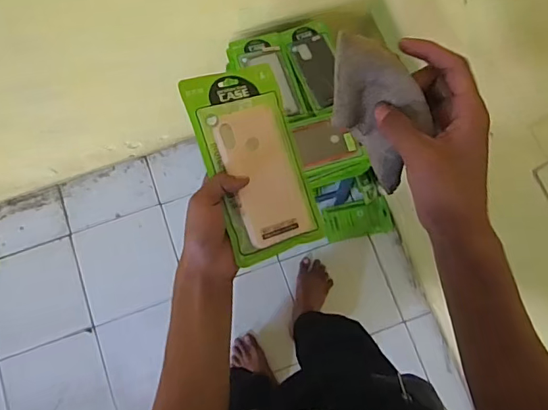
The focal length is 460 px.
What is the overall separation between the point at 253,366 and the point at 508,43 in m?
1.122

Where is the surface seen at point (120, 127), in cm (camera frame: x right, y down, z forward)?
(-45.6, -23.2, 133.3)

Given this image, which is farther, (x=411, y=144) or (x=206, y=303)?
(x=206, y=303)

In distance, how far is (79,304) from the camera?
4.874 feet

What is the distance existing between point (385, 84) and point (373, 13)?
32.93 inches

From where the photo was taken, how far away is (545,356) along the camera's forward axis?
40.0 cm

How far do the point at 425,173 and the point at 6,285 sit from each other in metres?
1.501

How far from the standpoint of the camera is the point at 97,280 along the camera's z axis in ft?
4.927

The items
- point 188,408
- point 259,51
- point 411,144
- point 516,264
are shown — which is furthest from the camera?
point 259,51

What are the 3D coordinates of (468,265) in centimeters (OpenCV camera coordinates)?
(15.2, 4.5, 37.8)

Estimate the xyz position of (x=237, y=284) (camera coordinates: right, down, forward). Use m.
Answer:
(-0.122, 0.256, 1.546)

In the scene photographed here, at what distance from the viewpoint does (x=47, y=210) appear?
151.6 centimetres

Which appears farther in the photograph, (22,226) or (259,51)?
(22,226)

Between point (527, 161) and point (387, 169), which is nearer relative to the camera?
point (387, 169)

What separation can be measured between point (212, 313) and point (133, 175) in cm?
116.7

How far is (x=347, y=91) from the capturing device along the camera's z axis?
0.382 meters

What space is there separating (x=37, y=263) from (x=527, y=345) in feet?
4.775

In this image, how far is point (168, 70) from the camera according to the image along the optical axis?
3.736 feet

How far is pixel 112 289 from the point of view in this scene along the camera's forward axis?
1.507m

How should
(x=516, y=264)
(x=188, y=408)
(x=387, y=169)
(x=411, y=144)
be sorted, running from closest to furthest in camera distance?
1. (x=411, y=144)
2. (x=387, y=169)
3. (x=188, y=408)
4. (x=516, y=264)

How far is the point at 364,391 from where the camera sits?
1.899 feet

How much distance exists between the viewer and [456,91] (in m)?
0.362

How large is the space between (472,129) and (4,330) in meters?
1.552
